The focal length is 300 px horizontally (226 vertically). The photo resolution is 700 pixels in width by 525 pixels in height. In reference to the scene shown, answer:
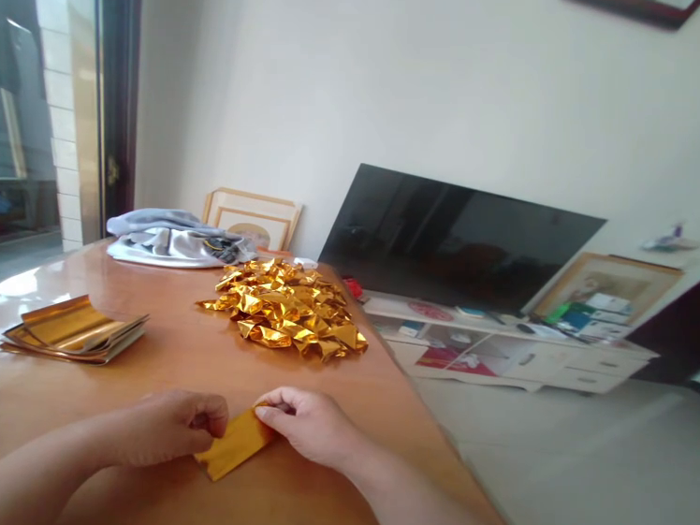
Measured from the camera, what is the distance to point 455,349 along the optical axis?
2103 millimetres

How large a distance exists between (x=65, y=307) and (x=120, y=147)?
1122mm

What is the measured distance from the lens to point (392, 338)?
162.4cm

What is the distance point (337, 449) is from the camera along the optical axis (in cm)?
24.7

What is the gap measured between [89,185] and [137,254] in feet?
2.318

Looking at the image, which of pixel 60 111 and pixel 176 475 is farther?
pixel 60 111

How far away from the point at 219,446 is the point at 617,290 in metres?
2.882

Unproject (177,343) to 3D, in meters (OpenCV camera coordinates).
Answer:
(-0.284, 0.176, 0.428)

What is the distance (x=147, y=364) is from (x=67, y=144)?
135.8cm

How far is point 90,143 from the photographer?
102.6 cm

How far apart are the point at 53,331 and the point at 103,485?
0.278 metres

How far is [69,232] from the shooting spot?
117.7 centimetres

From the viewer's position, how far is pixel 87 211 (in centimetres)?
112.6

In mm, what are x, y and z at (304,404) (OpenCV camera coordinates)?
(-45, 201, 291)

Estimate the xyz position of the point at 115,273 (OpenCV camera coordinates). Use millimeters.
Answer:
(-1028, 48, 1127)

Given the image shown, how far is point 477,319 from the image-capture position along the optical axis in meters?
1.865

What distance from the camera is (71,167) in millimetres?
1090

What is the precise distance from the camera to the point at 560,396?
7.464ft

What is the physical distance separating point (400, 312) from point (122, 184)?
150.0 centimetres
